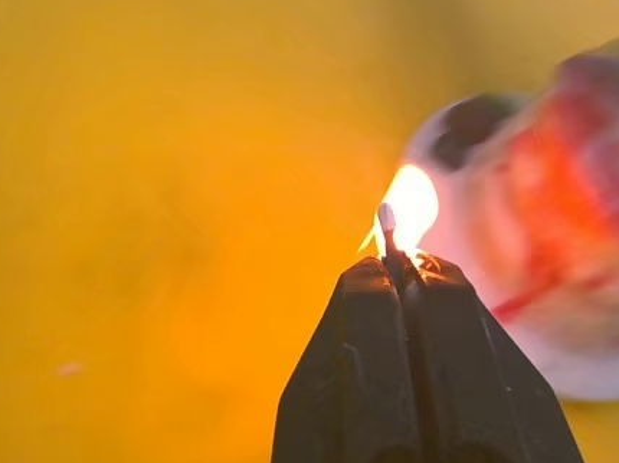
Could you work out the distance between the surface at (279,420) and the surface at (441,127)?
160 mm
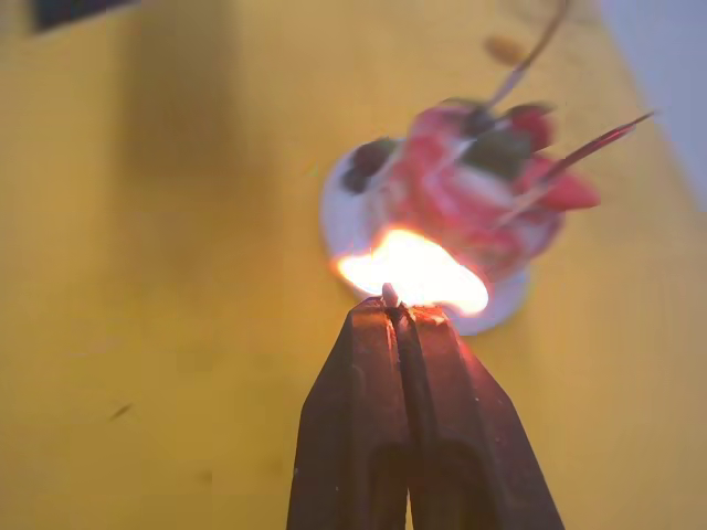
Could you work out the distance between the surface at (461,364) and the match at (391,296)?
26 mm
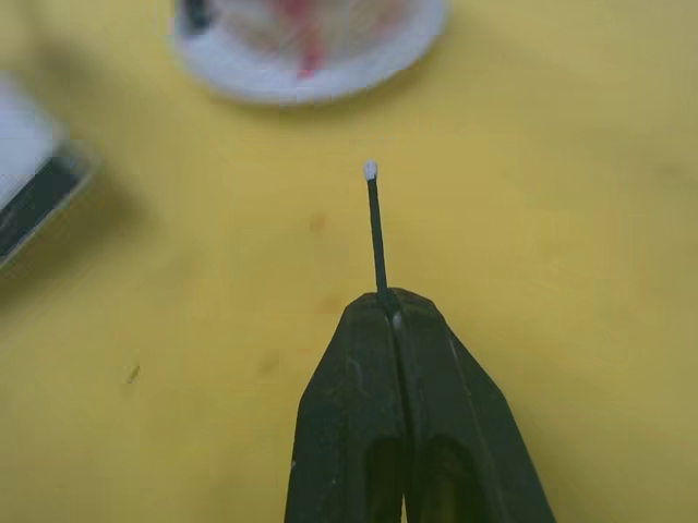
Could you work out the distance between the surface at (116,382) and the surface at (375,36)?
153 mm
